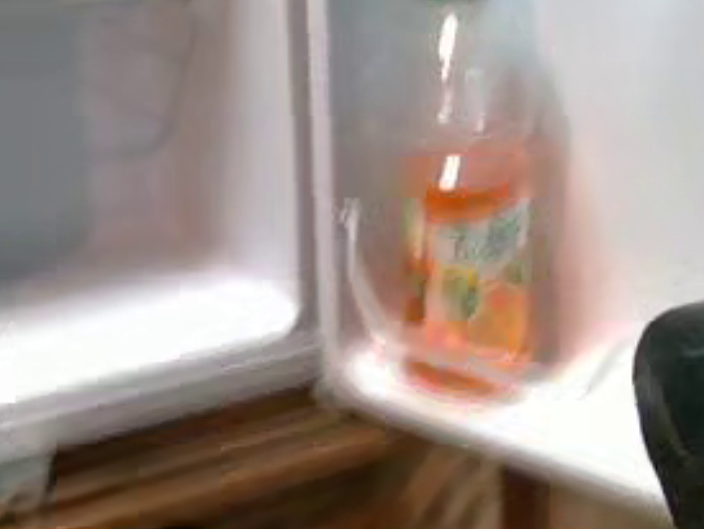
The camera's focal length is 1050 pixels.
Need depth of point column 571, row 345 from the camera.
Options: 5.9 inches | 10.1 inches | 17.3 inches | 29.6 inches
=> 17.3 inches
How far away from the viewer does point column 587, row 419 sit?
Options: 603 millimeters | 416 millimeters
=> 416 millimeters
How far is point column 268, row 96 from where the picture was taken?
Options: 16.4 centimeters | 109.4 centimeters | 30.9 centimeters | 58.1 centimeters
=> 58.1 centimeters
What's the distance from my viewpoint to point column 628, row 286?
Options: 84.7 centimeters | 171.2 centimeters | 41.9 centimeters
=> 41.9 centimeters
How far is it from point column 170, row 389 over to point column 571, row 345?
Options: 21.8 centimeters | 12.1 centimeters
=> 21.8 centimeters
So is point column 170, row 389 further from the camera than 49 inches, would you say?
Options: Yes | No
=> No
